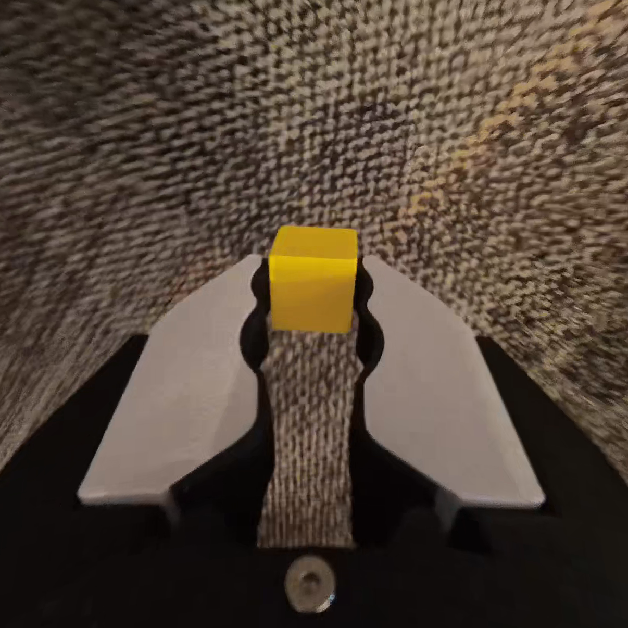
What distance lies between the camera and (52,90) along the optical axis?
8.73 inches

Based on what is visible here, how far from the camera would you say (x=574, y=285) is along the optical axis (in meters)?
0.25

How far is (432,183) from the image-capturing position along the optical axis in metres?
0.23

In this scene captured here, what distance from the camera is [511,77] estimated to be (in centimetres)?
19.9

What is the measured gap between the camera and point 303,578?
0.174ft

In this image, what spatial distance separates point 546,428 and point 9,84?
0.958ft

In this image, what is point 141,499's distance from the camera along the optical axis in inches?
2.49

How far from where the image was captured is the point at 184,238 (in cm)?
26.0

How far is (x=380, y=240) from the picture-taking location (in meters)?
0.25

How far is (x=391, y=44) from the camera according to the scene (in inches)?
7.74

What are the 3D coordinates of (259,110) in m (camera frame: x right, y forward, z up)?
(-0.029, 0.218, 0.109)

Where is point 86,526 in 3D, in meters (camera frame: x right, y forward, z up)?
(-0.032, 0.060, -0.029)

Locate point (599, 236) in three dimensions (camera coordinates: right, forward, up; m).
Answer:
(0.162, 0.235, 0.045)
